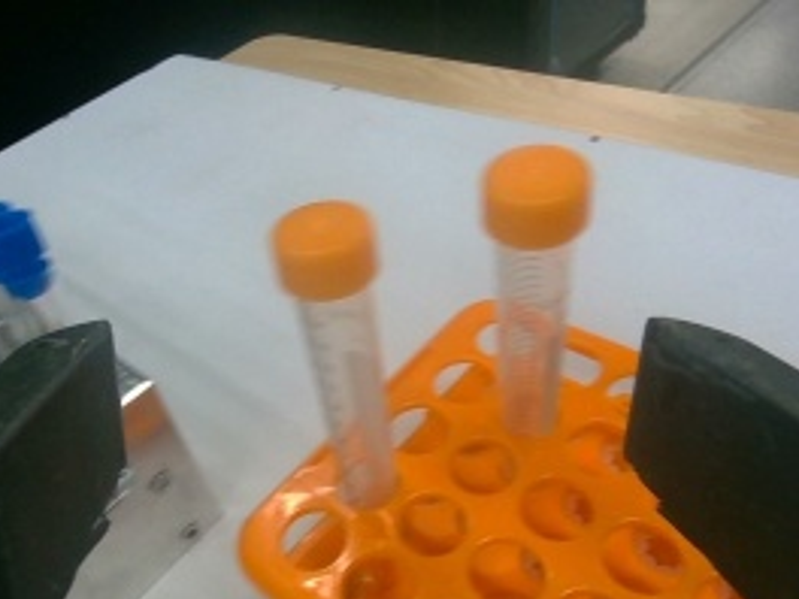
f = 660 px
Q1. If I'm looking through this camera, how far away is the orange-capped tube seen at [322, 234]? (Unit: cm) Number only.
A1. 13

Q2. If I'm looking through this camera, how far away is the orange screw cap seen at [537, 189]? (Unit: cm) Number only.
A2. 12

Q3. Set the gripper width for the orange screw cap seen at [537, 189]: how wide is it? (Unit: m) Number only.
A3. 0.02

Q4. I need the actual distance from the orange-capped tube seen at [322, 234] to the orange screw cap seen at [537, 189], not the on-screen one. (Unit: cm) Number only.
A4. 4

